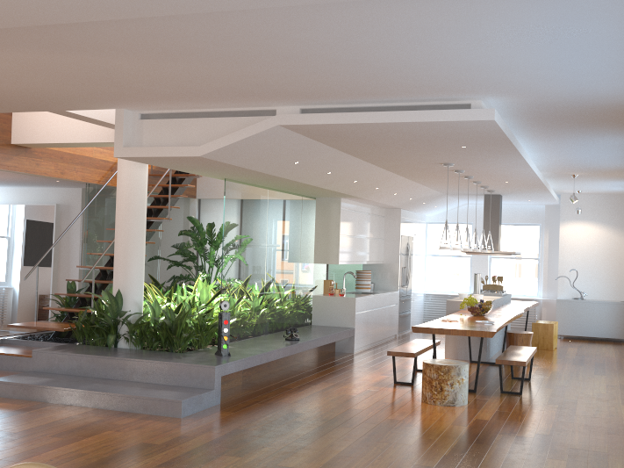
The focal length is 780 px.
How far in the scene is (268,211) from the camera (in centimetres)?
1000

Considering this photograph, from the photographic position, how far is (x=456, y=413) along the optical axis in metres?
7.25

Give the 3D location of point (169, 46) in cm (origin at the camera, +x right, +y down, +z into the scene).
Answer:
(-87, -115, 482)

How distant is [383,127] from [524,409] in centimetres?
315

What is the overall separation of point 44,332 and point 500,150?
5.84 meters

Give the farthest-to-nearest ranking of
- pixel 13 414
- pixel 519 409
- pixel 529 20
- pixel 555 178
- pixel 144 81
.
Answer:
pixel 555 178 → pixel 519 409 → pixel 13 414 → pixel 144 81 → pixel 529 20

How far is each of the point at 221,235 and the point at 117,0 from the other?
7903 mm

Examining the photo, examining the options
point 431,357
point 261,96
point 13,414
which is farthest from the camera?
point 431,357

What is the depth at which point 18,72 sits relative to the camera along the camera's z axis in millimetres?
5746

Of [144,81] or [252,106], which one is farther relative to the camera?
[252,106]

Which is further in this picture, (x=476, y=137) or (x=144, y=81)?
(x=476, y=137)

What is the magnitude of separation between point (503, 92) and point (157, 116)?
317cm

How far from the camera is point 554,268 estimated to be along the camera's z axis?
15.1m

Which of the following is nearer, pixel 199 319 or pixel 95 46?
pixel 95 46

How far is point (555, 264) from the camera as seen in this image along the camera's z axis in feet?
49.7

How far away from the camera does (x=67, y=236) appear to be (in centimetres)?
1257

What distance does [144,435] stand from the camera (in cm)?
608

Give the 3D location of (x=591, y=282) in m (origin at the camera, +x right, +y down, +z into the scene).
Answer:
(5.25, 0.91, 14.46)

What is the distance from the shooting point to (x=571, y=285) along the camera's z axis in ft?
47.1

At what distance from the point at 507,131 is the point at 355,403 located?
297cm

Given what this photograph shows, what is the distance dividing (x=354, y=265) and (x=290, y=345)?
182 inches

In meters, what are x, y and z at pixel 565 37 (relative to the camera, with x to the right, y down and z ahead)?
(1.40, -1.09, 4.28)

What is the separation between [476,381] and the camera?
329 inches
